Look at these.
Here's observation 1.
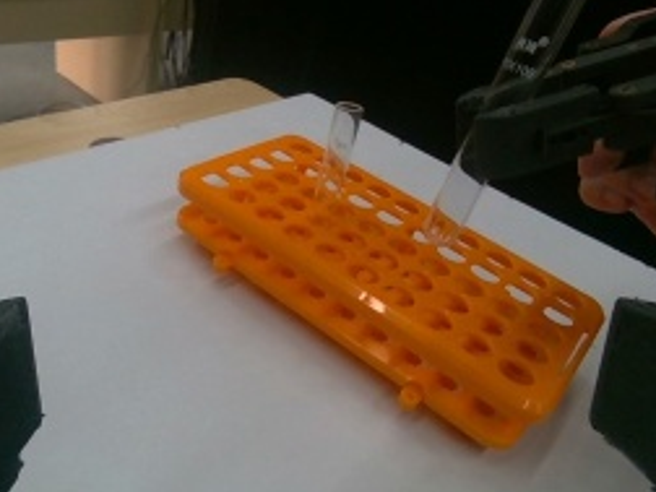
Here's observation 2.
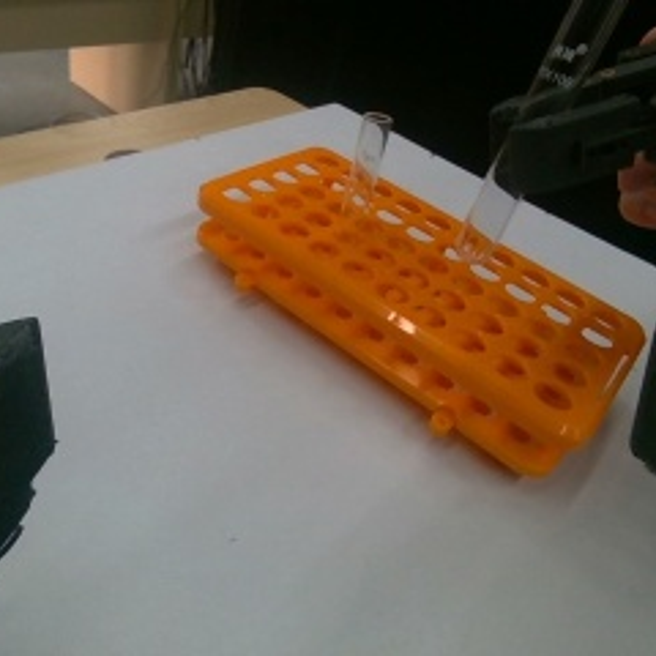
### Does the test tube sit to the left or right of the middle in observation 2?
right

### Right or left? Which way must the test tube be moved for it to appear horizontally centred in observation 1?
left

